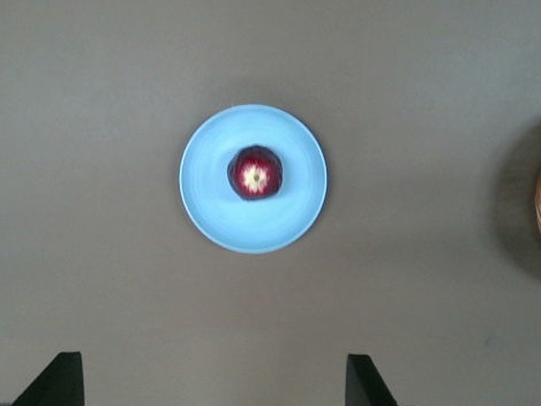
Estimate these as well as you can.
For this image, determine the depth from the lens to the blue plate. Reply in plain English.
The blue plate sits about 63.2 cm away.
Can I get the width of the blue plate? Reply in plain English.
Around 20.2 cm, I'd say.
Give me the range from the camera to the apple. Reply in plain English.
Around 53.8 cm.
